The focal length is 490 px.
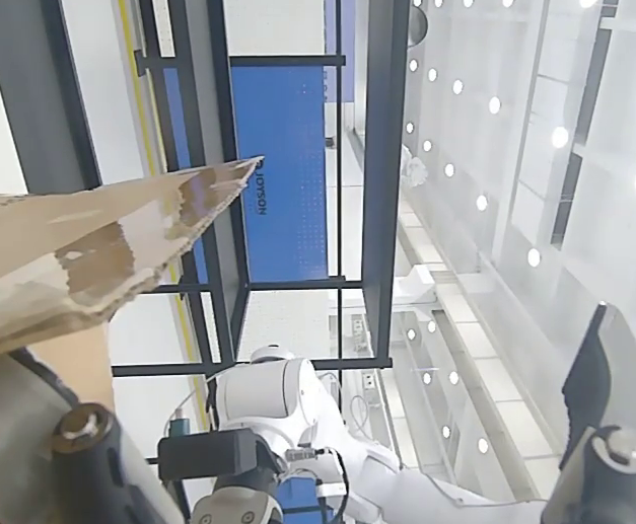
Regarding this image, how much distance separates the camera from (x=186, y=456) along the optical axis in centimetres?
35.0

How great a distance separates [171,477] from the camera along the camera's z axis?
1.145ft

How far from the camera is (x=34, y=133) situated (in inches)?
39.34

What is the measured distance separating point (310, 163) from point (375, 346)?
2.192m

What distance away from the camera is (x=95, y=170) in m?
1.211

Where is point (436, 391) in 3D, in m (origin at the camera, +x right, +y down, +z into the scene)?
(1.536, 1.683, 6.137)

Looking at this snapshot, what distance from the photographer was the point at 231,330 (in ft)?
3.512

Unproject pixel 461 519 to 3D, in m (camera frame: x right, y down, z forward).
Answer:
(0.197, 0.356, 0.636)

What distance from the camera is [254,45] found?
2775mm

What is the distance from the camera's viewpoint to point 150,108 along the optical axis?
301.6 cm

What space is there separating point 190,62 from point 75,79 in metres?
0.492

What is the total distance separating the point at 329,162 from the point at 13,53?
2.372 m

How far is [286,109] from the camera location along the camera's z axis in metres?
2.938

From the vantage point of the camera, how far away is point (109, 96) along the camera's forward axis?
8.364ft

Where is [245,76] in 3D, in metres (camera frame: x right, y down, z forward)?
(-0.404, -1.045, 2.829)
